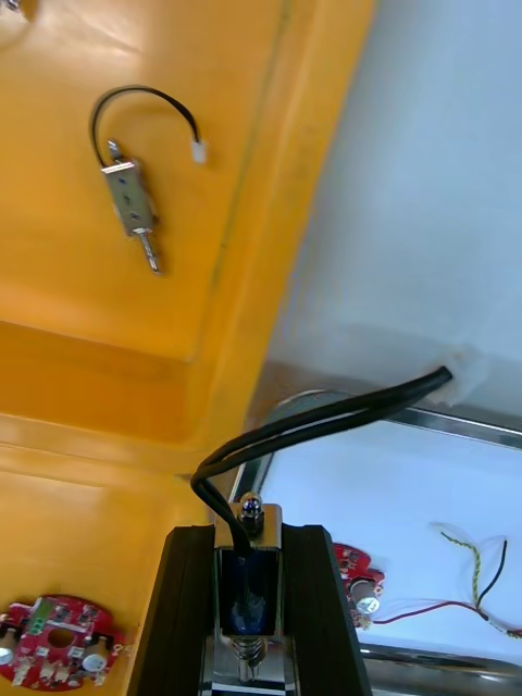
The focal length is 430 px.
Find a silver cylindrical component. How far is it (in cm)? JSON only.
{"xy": [364, 598], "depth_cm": 30.0}
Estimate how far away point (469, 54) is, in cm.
18.3
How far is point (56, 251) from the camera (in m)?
0.206
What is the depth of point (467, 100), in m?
0.191
